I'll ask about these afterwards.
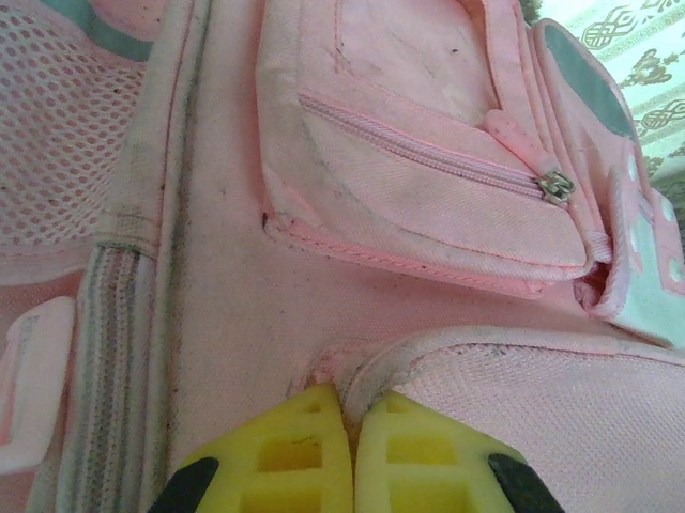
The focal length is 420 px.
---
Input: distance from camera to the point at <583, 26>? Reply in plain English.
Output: Looks like 15.2 inches.
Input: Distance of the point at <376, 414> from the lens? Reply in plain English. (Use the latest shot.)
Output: About 3.0 inches.
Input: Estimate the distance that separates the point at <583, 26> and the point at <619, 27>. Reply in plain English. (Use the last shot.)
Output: Around 1.2 inches, point to point.
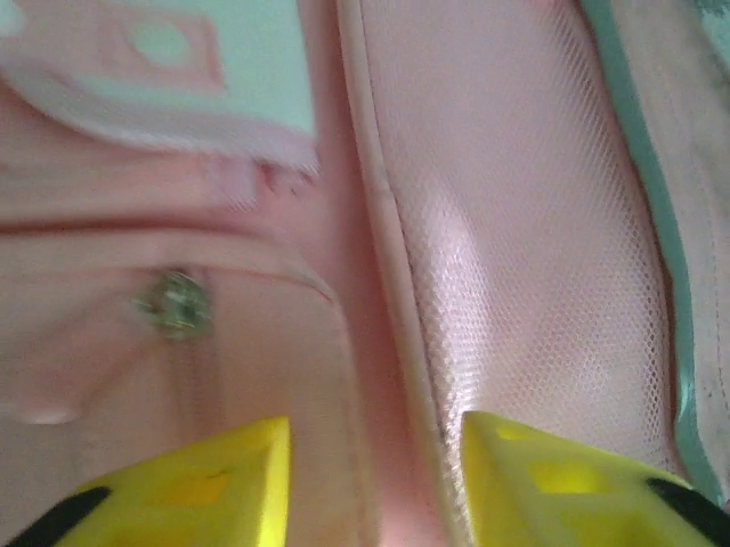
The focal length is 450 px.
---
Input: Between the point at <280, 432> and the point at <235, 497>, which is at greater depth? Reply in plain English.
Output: The point at <280, 432> sits farther back.
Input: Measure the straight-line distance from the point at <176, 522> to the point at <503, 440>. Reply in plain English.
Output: Roughly 2.1 inches in a straight line.
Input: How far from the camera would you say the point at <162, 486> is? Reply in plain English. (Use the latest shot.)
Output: Maybe 2.7 inches.
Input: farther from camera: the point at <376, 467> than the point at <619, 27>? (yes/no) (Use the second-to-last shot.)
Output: No
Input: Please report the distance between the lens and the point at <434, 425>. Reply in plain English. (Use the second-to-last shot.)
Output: The point at <434, 425> sits about 2.8 inches away.
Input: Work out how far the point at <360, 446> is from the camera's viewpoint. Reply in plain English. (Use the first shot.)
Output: It's roughly 2.6 inches from the lens.
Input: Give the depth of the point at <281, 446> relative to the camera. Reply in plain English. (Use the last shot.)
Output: Depth: 3.4 inches.
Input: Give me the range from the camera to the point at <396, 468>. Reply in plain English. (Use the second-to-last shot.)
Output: Looks like 2.4 inches.
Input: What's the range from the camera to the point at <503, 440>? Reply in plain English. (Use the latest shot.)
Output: Depth: 3.1 inches.
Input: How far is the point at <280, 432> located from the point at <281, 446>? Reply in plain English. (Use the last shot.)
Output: roughly 0.1 inches
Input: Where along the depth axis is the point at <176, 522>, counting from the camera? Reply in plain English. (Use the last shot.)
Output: That's 2.3 inches.
